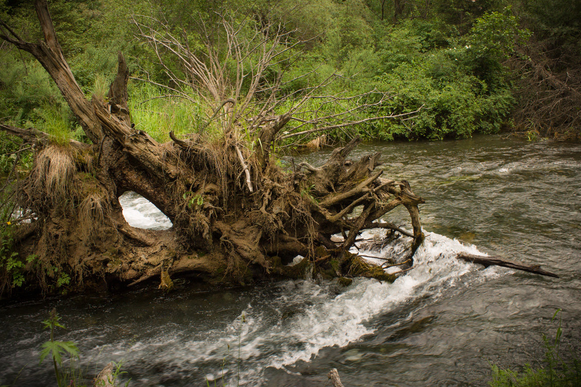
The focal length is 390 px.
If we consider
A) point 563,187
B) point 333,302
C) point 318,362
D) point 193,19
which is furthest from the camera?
point 193,19

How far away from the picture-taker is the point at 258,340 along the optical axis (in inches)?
152

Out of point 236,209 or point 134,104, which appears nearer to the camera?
point 236,209

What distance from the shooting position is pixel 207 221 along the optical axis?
468 centimetres

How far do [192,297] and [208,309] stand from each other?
392 mm

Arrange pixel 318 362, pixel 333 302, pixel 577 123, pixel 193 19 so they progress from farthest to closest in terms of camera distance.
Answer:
1. pixel 193 19
2. pixel 577 123
3. pixel 333 302
4. pixel 318 362

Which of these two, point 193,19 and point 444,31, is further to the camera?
point 444,31

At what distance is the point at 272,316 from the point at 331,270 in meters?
1.08

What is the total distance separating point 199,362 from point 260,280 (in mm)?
1647

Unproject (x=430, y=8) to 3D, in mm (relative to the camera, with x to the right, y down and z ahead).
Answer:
(10024, -13298, 27642)

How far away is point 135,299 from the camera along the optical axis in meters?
4.72

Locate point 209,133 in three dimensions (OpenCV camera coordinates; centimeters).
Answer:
(-103, -77, 491)

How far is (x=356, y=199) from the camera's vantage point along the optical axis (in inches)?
197

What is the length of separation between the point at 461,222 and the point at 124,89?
551 centimetres

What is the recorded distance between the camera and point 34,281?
4.70 meters

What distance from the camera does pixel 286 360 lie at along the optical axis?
3.57 m

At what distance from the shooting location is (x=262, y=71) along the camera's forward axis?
18.9ft

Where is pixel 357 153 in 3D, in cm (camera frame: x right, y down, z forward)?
(210, -125, 1202)

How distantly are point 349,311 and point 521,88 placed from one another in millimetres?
15150

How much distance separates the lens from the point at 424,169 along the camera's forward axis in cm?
1003

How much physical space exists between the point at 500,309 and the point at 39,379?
4419mm

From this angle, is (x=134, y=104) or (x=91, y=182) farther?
(x=134, y=104)

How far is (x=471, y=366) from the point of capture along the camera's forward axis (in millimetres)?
3192
